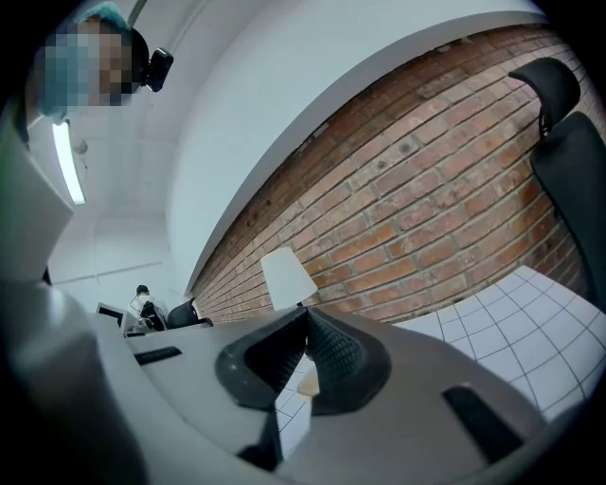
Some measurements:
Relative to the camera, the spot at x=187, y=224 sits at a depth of 106 centimetres.
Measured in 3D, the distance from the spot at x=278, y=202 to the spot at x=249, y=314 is 79 centimetres.
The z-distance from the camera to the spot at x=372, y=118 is 35 centimetres.
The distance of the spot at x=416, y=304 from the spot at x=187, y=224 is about 159 centimetres.
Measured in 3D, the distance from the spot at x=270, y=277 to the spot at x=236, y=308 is 84 centimetres.
